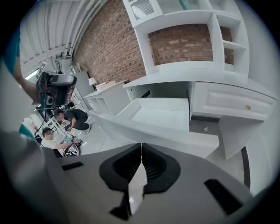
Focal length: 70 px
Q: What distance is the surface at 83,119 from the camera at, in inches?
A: 52.1 in
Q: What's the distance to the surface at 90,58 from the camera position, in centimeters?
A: 124.3 cm
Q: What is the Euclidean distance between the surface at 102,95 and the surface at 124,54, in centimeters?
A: 75.6 cm
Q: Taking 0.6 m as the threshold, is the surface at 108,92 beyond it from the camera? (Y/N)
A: Y
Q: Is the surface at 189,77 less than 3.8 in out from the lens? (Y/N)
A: N
